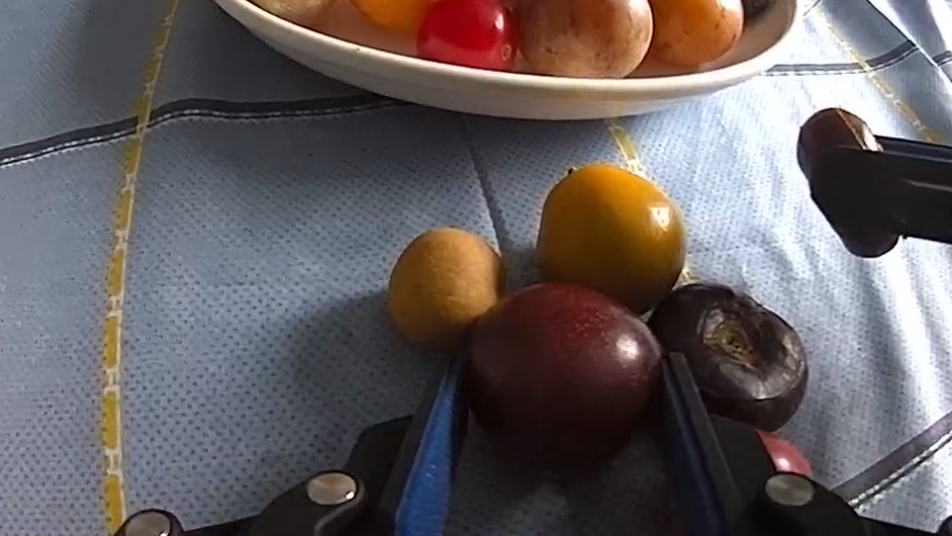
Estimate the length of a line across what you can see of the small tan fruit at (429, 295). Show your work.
Real span ≈ 2.8 cm
Endpoints: (396, 330), (485, 239)
Span in pixels = √((485 - 396)² + (330 - 239)²) = 127 px
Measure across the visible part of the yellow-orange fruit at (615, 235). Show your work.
Real span ≈ 3.6 cm
Endpoints: (541, 210), (685, 259)
Span in pixels = √((685 - 541)² + (259 - 210)²) = 152 px
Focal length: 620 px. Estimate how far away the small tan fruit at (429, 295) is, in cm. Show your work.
Distance = focal length × real span / span in pixels = 620 × 2.8 / 127 = 13.7 cm
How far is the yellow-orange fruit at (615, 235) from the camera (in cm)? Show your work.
Distance = focal length × real span / span in pixels = 620 × 3.6 / 152 = 14.7 cm
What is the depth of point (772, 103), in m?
0.241
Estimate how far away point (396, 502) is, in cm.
7.7
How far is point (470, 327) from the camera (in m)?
0.129
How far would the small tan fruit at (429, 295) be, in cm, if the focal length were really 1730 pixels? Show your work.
Distance = focal length × real span / span in pixels = 1730 × 2.8 / 127 = 38.1 cm
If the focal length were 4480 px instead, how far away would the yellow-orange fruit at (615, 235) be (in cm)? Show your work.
Distance = focal length × real span / span in pixels = 4480 × 3.6 / 152 = 106.1 cm
